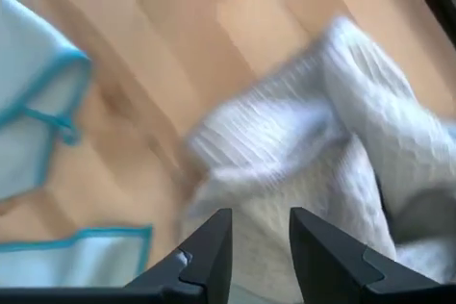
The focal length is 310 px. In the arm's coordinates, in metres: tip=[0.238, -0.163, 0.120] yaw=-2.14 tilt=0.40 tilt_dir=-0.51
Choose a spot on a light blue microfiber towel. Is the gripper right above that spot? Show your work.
Light blue microfiber towel: pixel (11, 70)
Spot straight below the gripper: (262, 211)
Offset right in the picture ≈ -0.171 m
Offset up in the picture ≈ 0.091 m
Picture right, in the arm's axes = (cos(yaw), sin(yaw)) = (cos(-2.14), sin(-2.14)) = (-0.539, -0.842)
Picture up, in the arm's axes = (-sin(yaw), cos(yaw)) = (0.842, -0.539)
Move = offset right · picture right + offset up · picture up = -0.171 · (-0.539, -0.842) + 0.091 · (0.842, -0.539) = (0.169, 0.095) m
Goal = tip + move = (0.238, -0.163) + (0.169, 0.095) = (0.407, -0.068) m
Distance to move = √(0.169² + 0.095²) = 0.194 m
Lined up (within 0.02 m)? 0.194 ≥ 0.02, so no
